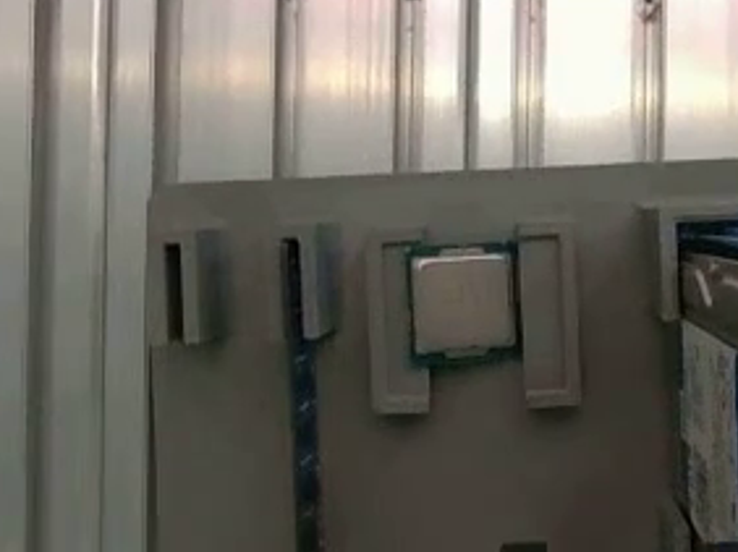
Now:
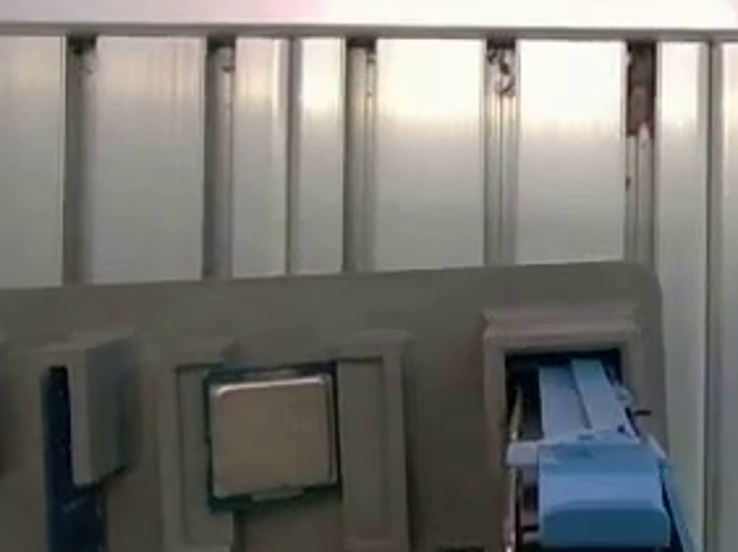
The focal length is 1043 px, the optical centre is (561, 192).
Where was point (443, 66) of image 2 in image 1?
out of view
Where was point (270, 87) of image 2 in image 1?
[453, 12]
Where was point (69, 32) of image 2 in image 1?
out of view
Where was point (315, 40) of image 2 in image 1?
out of view
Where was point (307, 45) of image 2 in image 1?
out of view
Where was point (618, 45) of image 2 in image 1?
out of view
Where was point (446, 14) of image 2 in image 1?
out of view
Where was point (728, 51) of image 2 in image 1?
out of view
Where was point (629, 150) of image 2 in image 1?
out of view
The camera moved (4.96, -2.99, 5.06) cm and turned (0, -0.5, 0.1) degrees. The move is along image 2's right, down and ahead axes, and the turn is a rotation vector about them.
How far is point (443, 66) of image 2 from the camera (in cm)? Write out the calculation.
Same point in image 1: out of view, so can't triangulate
Depth by eye ≈ 29.7 cm
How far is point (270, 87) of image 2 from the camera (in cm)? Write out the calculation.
Same point in image 1: (453, 12)
Lens distortion: small
Corrected for the turn = (453, 12) rotated by (0, 0.5, -0.1) degrees = (462, 12)
Shift in x = 462 - 270 = 192 px
Pixels from centre = 462 - 561 = -99 px
Depth = (focal length × move right - pixels from centre × move ahead) / shift = (1043 × 4.96 - (-99) × 5.06) / 192 = (5173.28 - (-500.94)) / 192 = 5674.22 / 192 = 29.6 cm
